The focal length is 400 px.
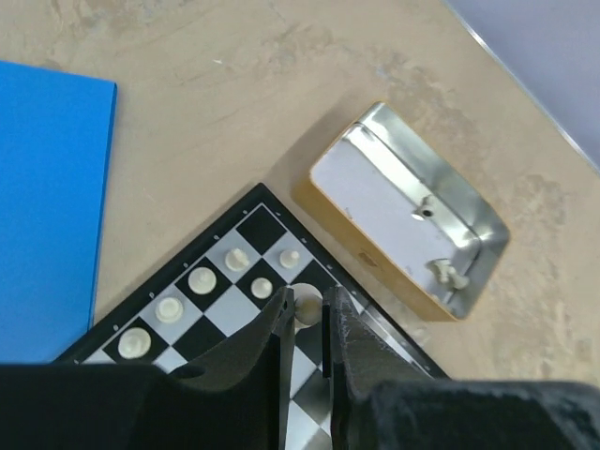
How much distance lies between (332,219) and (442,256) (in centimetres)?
13.6

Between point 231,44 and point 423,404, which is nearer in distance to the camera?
point 423,404

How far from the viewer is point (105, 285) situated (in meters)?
0.313

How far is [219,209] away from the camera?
0.351 m

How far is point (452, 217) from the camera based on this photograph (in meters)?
0.415

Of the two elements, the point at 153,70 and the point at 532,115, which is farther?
the point at 532,115

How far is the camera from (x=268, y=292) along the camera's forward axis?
325 millimetres

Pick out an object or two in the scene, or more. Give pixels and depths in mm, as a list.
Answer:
- silver tin (374, 202): 393 mm

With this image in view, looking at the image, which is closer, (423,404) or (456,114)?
(423,404)

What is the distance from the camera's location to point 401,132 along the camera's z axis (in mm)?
379

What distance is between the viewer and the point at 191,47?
0.377 m

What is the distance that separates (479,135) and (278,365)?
44.8 cm

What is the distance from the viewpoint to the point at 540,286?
43.3 cm

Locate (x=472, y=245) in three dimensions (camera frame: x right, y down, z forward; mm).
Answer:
(184, 22, 414)

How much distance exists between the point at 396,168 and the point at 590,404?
393 millimetres

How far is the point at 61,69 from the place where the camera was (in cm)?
34.0

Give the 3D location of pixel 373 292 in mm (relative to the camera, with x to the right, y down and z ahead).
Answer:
(69, 63, 372)

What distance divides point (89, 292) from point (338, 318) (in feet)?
0.844
